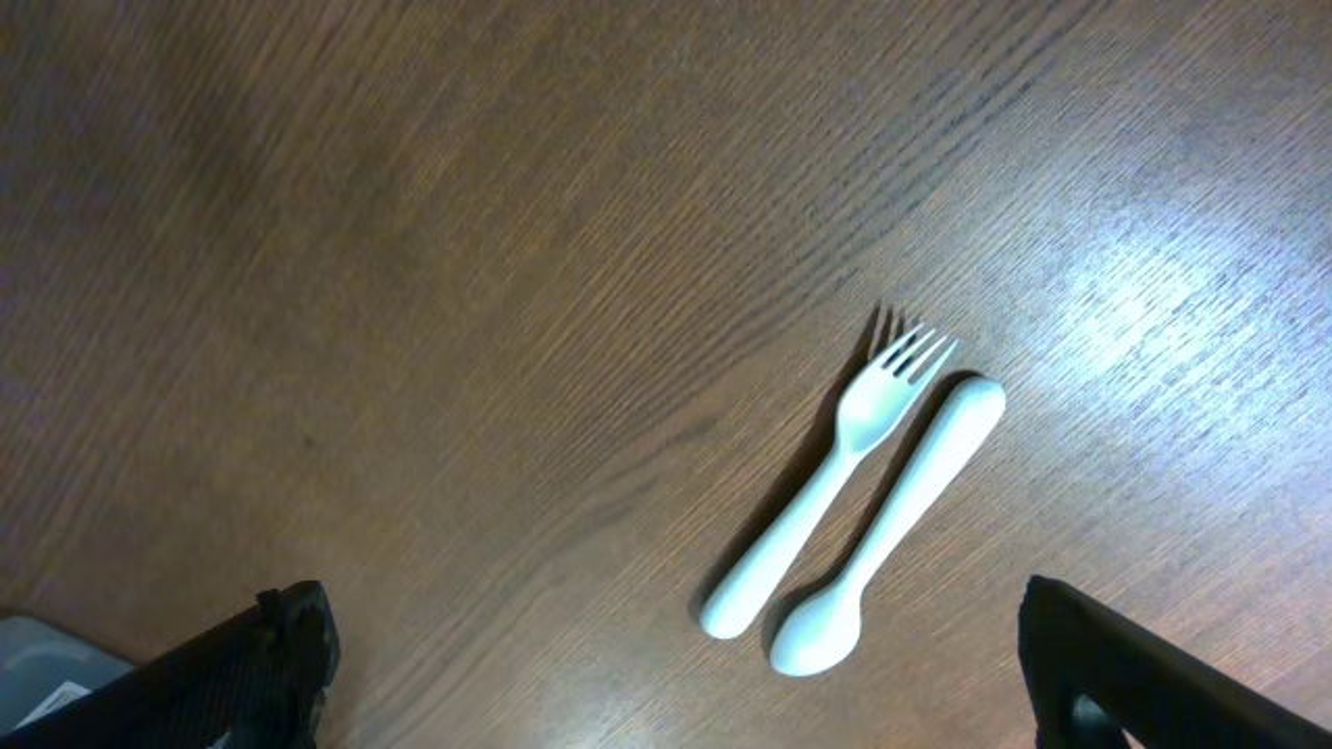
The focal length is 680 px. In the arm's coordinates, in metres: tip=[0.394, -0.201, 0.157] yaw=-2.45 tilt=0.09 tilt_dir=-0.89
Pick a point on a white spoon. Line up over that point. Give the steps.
White spoon: at (821, 627)
Going straight down, the gripper lands at: (662, 321)
Offset right in the picture ~ 0.070 m
Offset up in the picture ~ -0.136 m
Picture right, in the arm's axes = (cos(yaw), sin(yaw)) = (cos(-2.45), sin(-2.45)) = (-0.770, -0.638)
Picture up, in the arm's axes = (-sin(yaw), cos(yaw)) = (0.638, -0.770)
Move = offset right * picture right + offset up * picture up = 0.070 * (-0.770, -0.638) + (-0.136) * (0.638, -0.770) = (-0.141, 0.060) m
Target = tip + move = (0.394, -0.201) + (-0.141, 0.060) = (0.253, -0.141) m
Distance to move = sqrt((-0.141)**2 + 0.060**2) = 0.153 m
Already lined up (within 0.02 m)? 0.153 >= 0.02, so no
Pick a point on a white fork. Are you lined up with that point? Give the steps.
White fork: at (881, 394)
Going straight down, the gripper lands at: (662, 321)
Offset right in the picture ~ 0.083 m
Offset up in the picture ~ -0.027 m
Picture right, in the arm's axes = (cos(yaw), sin(yaw)) = (cos(-2.45), sin(-2.45)) = (-0.770, -0.638)
Picture up, in the arm's axes = (-sin(yaw), cos(yaw)) = (0.638, -0.770)
Move = offset right * picture right + offset up * picture up = 0.083 * (-0.770, -0.638) + (-0.027) * (0.638, -0.770) = (-0.081, -0.032) m
Target = tip + move = (0.394, -0.201) + (-0.081, -0.032) = (0.313, -0.233) m
Distance to move = sqrt((-0.081)**2 + (-0.032)**2) = 0.087 m
Lined up (within 0.02 m)? 0.087 >= 0.02, so no
